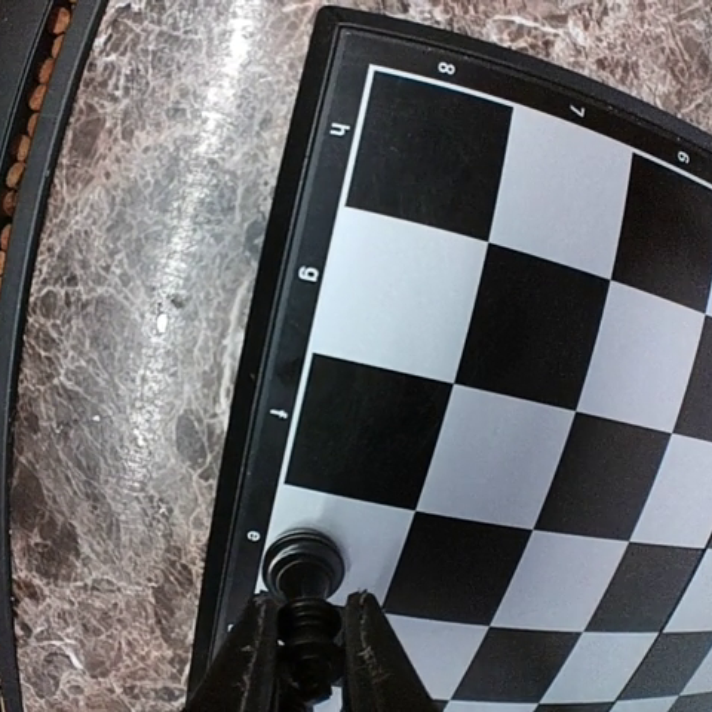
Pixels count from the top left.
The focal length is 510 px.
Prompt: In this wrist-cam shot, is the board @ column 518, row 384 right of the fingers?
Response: Yes

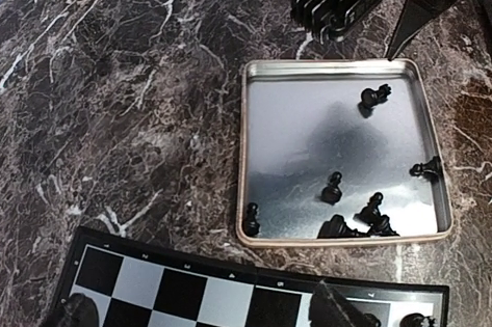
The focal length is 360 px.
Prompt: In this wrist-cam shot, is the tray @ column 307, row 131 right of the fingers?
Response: Yes

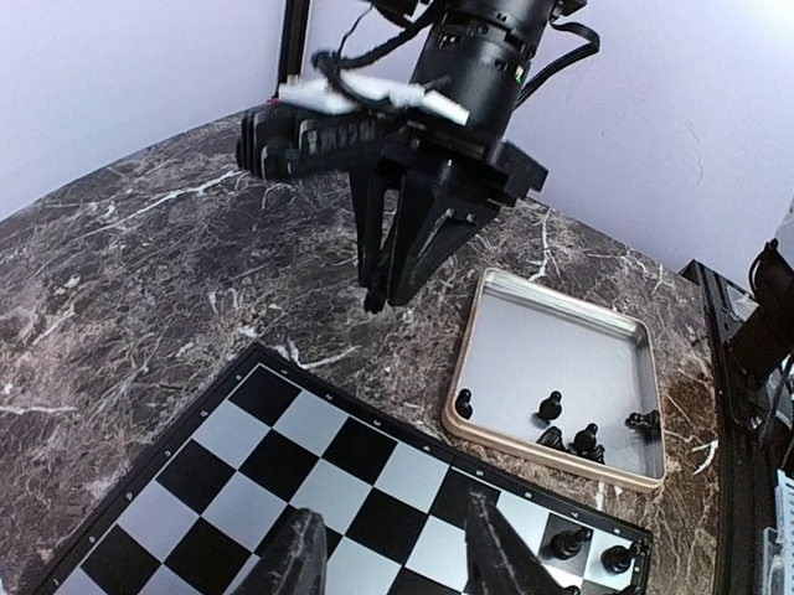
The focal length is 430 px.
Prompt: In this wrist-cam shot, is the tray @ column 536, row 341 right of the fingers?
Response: Yes

